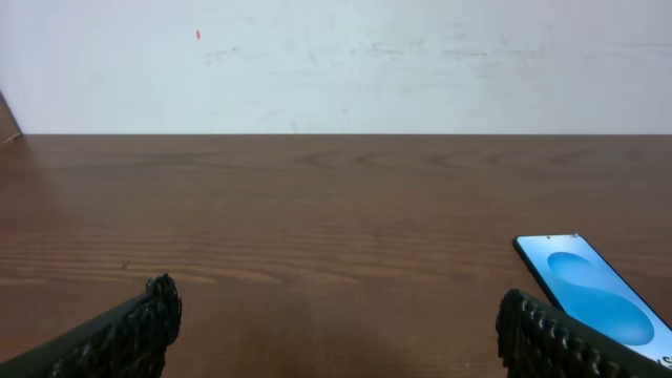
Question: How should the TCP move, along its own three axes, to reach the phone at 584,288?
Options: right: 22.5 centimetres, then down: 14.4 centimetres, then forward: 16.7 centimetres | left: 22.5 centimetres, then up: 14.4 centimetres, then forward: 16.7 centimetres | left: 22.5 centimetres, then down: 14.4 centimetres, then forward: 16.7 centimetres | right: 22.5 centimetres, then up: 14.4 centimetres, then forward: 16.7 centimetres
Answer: right: 22.5 centimetres, then down: 14.4 centimetres, then forward: 16.7 centimetres

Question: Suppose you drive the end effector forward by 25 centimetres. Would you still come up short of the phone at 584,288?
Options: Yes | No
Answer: No

